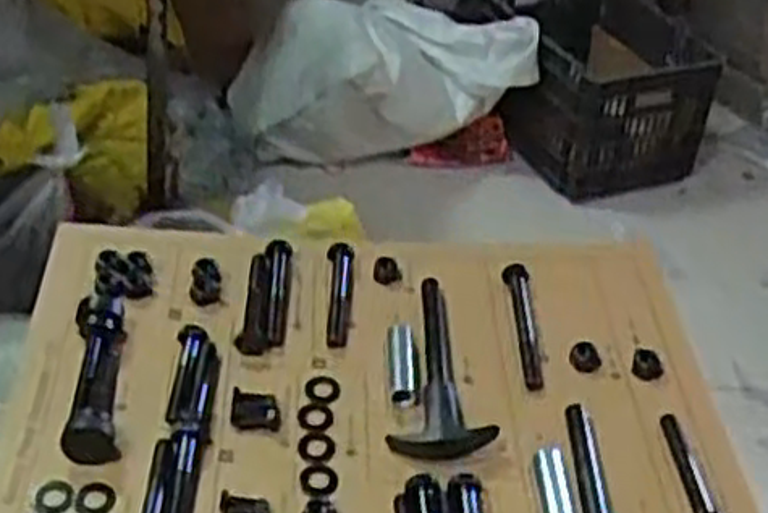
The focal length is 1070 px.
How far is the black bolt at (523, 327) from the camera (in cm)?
63.1
